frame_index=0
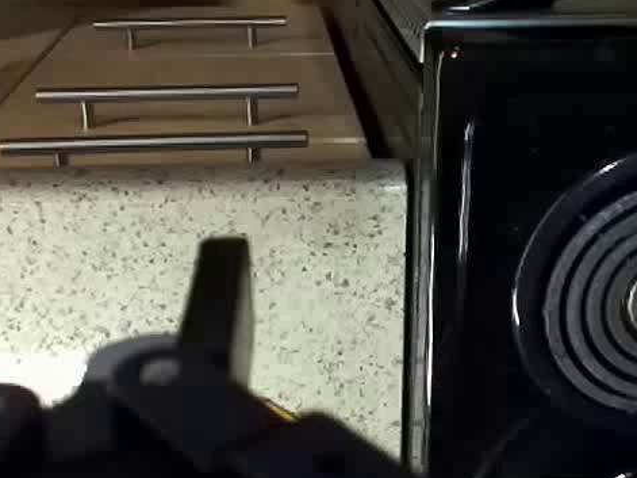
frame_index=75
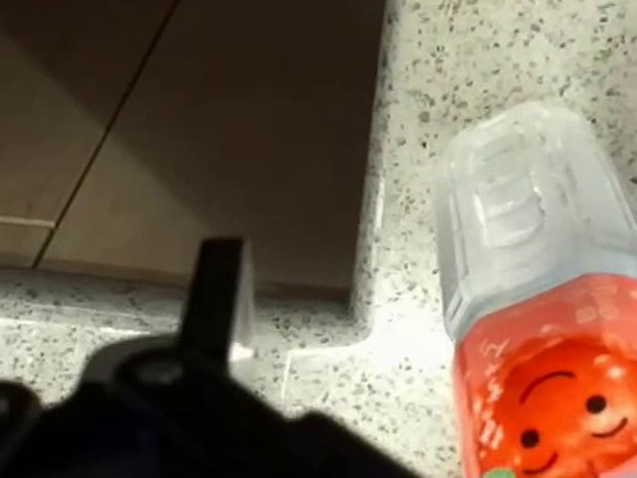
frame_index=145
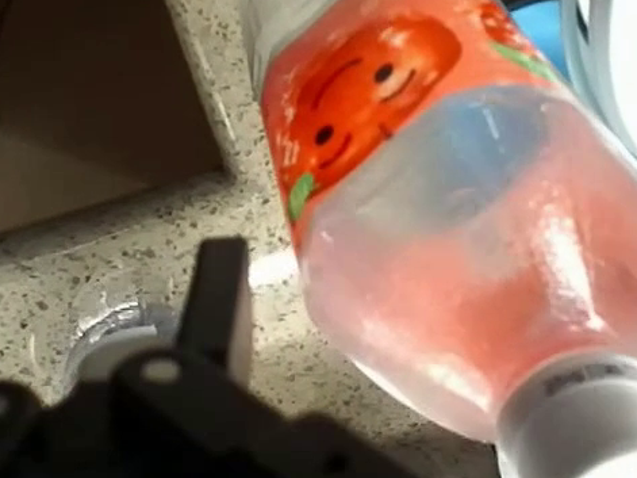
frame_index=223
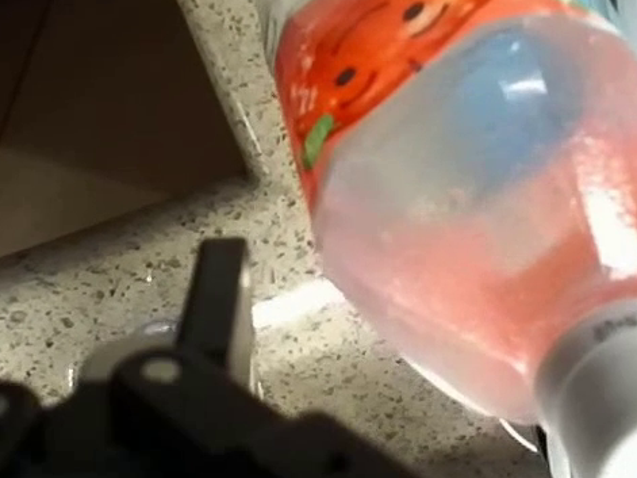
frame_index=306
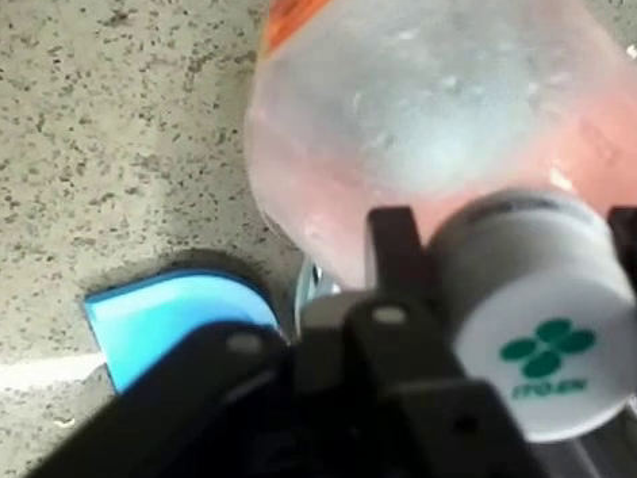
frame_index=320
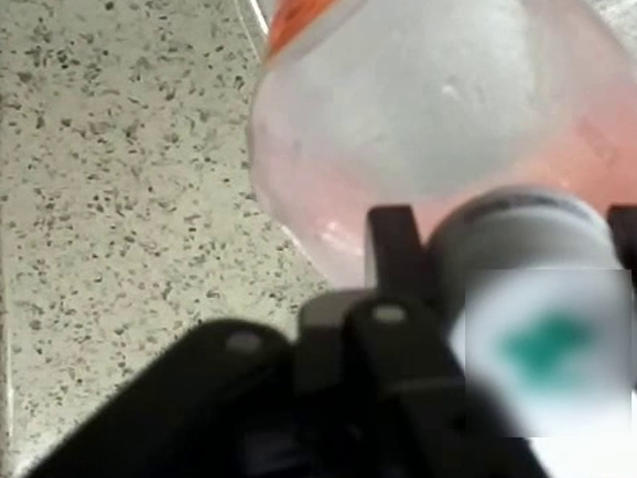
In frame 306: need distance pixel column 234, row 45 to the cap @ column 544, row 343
about 39.9 cm
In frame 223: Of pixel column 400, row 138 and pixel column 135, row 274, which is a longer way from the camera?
pixel column 135, row 274
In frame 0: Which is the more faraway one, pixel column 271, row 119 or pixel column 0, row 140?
pixel column 271, row 119
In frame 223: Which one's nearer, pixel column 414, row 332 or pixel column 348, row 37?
pixel column 414, row 332
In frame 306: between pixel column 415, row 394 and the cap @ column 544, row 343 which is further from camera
the cap @ column 544, row 343
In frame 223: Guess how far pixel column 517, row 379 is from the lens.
about 17.9 cm
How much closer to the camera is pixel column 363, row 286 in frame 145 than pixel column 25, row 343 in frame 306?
36.3 cm
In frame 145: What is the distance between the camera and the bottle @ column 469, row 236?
about 19.8 cm
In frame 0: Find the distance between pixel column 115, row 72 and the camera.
about 94.4 cm
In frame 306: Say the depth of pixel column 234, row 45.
about 51.5 cm
